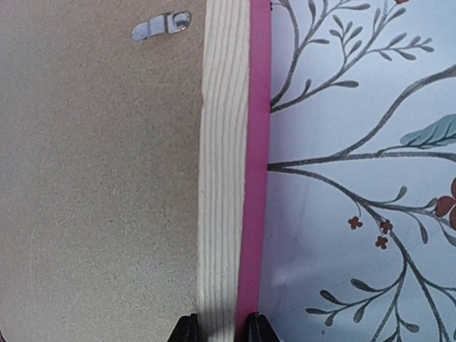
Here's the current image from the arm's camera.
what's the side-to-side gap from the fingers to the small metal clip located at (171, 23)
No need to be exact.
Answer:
left by 2 centimetres
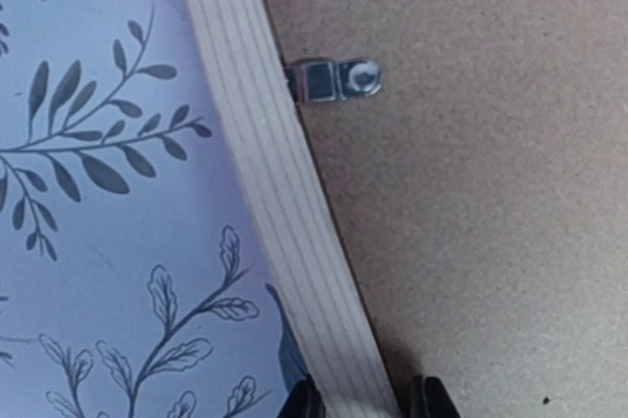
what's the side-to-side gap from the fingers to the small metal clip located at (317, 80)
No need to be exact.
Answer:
left by 1 centimetre
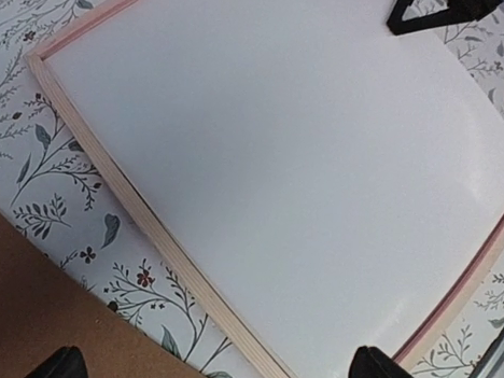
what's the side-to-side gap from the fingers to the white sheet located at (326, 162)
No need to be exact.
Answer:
right by 9 centimetres
